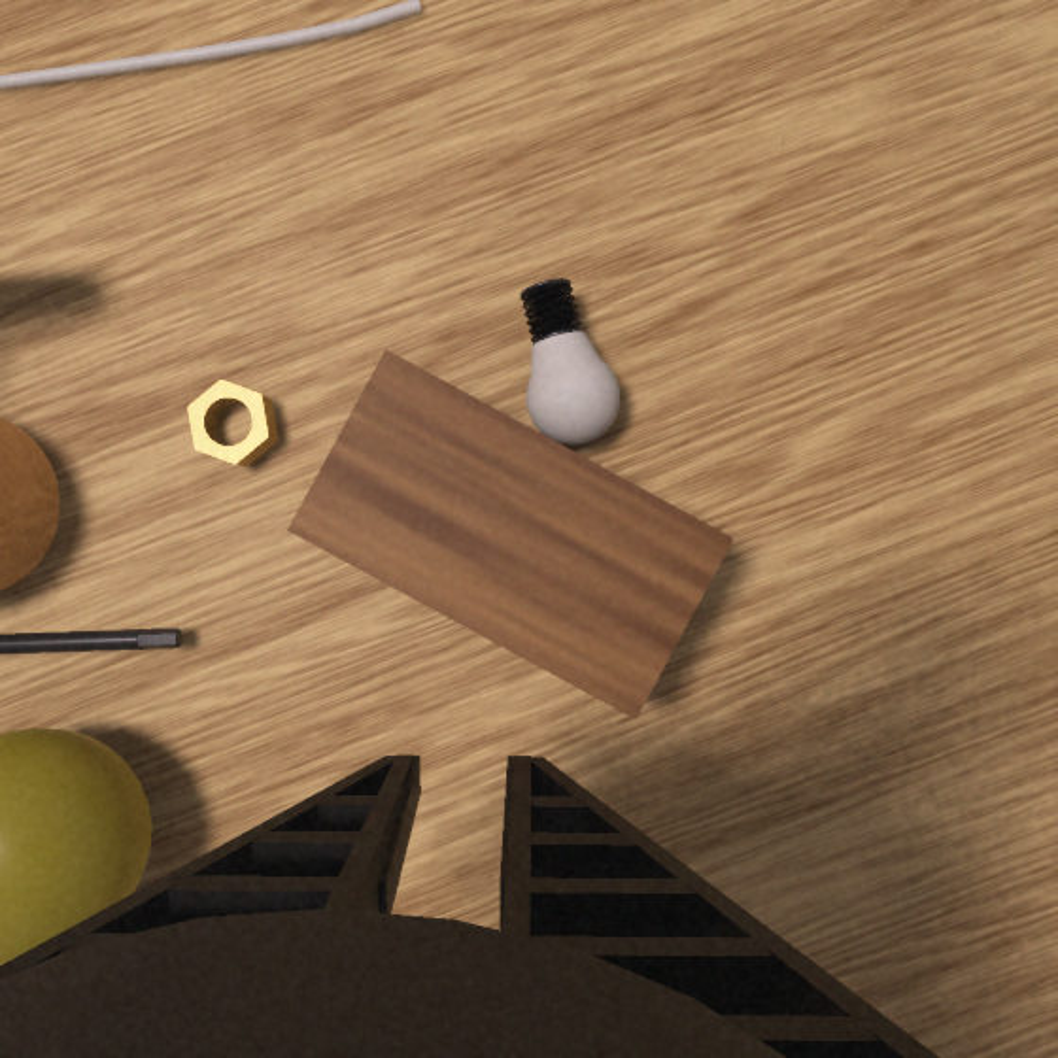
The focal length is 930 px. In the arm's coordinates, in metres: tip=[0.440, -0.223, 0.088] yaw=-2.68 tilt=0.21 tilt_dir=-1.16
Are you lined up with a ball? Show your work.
Ball: pixel (65, 834)
Spot straight below the gripper: (490, 667)
Error right in the image ≈ -0.090 m
Error up in the image ≈ -0.031 m
Image right, in the arm's axes = (cos(yaw), sin(yaw)) = (cos(-2.68), sin(-2.68)) = (-0.895, -0.445)
Image up, in the arm's axes = (-sin(yaw), cos(yaw)) = (0.445, -0.895)
Move = error right · image right + error up · image up = -0.090 · (-0.895, -0.445) + (-0.031) · (0.445, -0.895) = (0.067, 0.068) m
Goal = tip + move = (0.440, -0.223) + (0.067, 0.068) = (0.507, -0.155) m
Distance to move = √(0.067² + 0.068²) = 0.095 m
Lined up (within 0.02 m)? 0.095 ≥ 0.02, so no
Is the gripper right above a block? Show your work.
Block: pixel (511, 533)
Spot straight below the gripper: (490, 667)
Error right in the image ≈ 0.006 m
Error up in the image ≈ 0.035 m
Image right, in the arm's axes = (cos(yaw), sin(yaw)) = (cos(-2.68), sin(-2.68)) = (-0.895, -0.445)
Image up, in the arm's axes = (-sin(yaw), cos(yaw)) = (0.445, -0.895)
Move = error right · image right + error up · image up = 0.006 · (-0.895, -0.445) + 0.035 · (0.445, -0.895) = (0.010, -0.034) m
Goal = tip + move = (0.440, -0.223) + (0.010, -0.034) = (0.450, -0.257) m
Distance to move = √(0.010² + (-0.034)²) = 0.035 m
Lined up (within 0.02 m)? 0.035 ≥ 0.02, so no
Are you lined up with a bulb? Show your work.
Bulb: pixel (565, 369)
Spot straight below the gripper: (490, 667)
Error right in the image ≈ 0.019 m
Error up in the image ≈ 0.076 m
Image right, in the arm's axes = (cos(yaw), sin(yaw)) = (cos(-2.68), sin(-2.68)) = (-0.895, -0.445)
Image up, in the arm's axes = (-sin(yaw), cos(yaw)) = (0.445, -0.895)
Move = error right · image right + error up · image up = 0.019 · (-0.895, -0.445) + 0.076 · (0.445, -0.895) = (0.017, -0.076) m
Goal = tip + move = (0.440, -0.223) + (0.017, -0.076) = (0.457, -0.299) m
Distance to move = √(0.017² + (-0.076)²) = 0.078 m
Lined up (within 0.02 m)? 0.078 ≥ 0.02, so no
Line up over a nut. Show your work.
Nut: pixel (208, 418)
Spot straight below the gripper: (490, 667)
Error right in the image ≈ -0.073 m
Error up in the image ≈ 0.064 m
Image right, in the arm's axes = (cos(yaw), sin(yaw)) = (cos(-2.68), sin(-2.68)) = (-0.895, -0.445)
Image up, in the arm's axes = (-sin(yaw), cos(yaw)) = (0.445, -0.895)
Move = error right · image right + error up · image up = -0.073 · (-0.895, -0.445) + 0.064 · (0.445, -0.895) = (0.094, -0.025) m
Goal = tip + move = (0.440, -0.223) + (0.094, -0.025) = (0.534, -0.248) m
Distance to move = √(0.094² + (-0.025)²) = 0.097 m
Already lined up (within 0.02 m)? 0.097 ≥ 0.02, so no
